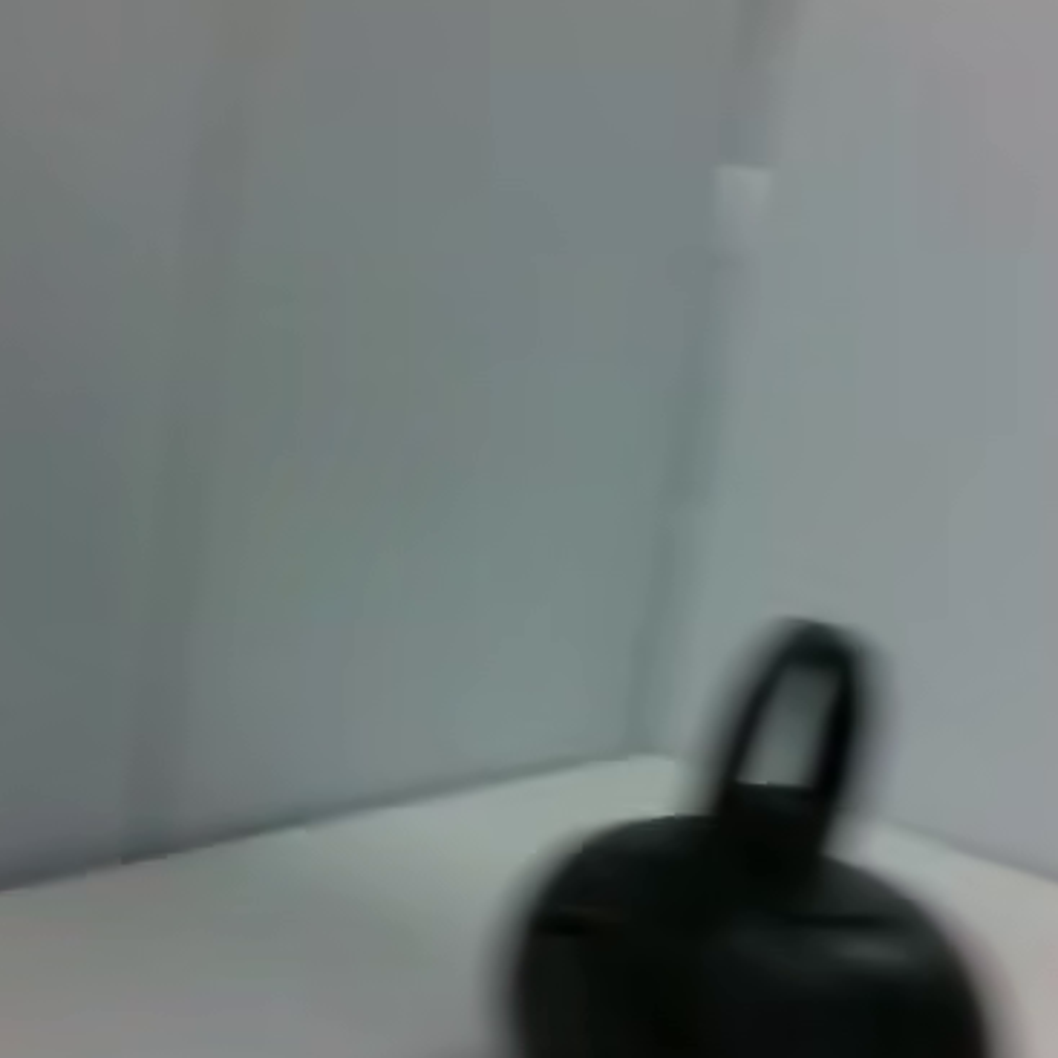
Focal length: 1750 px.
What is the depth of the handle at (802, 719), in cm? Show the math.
Physical size ~ 6.3 cm
Edge pixels: (751, 857), (836, 631)
Size in the image = sqrt((836 - 751)**2 + (857 - 631)**2) = 241 px
Depth = focal length * physical size / size in the image = 1750 * 6.3 / 241 = 45.7 cm
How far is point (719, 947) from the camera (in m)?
0.430
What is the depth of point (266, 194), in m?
0.617
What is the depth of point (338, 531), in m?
0.689
